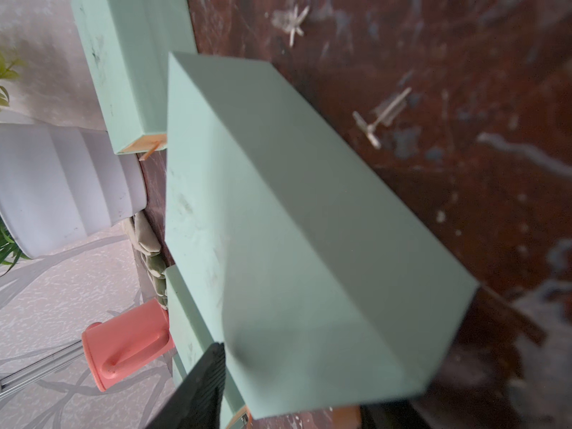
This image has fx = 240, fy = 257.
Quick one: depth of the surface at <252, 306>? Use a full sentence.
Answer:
The camera sees the surface at <252, 306> at a depth of 71 millimeters.
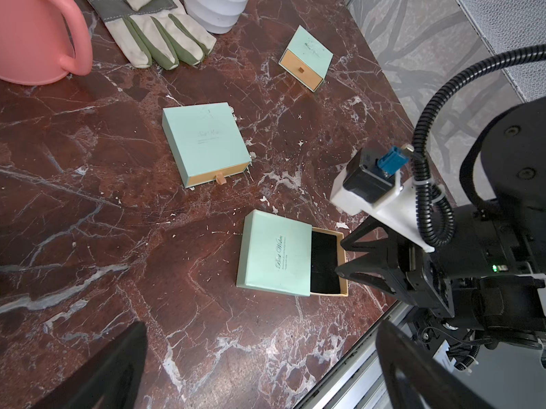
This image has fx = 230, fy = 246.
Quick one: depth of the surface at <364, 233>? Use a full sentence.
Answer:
The camera sees the surface at <364, 233> at a depth of 268 millimeters.
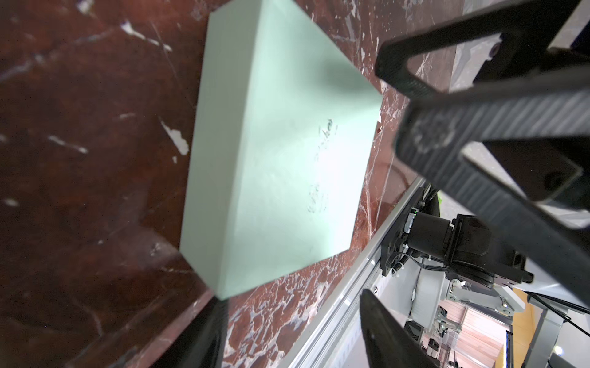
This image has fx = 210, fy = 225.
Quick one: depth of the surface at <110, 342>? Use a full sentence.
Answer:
The camera sees the surface at <110, 342> at a depth of 76 millimeters.
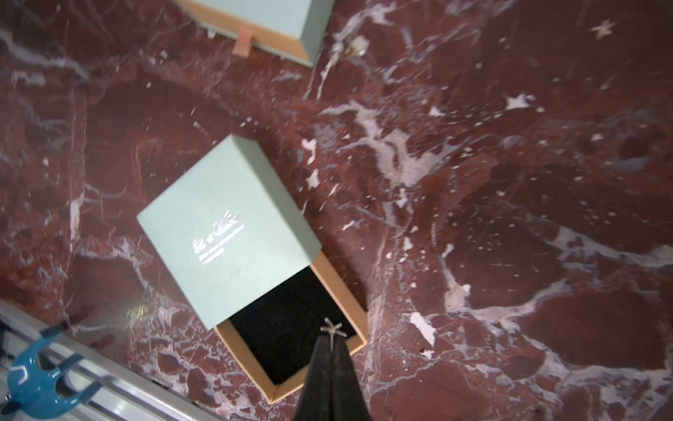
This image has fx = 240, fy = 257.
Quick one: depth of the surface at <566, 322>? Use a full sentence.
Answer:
The camera sees the surface at <566, 322> at a depth of 165 millimeters.
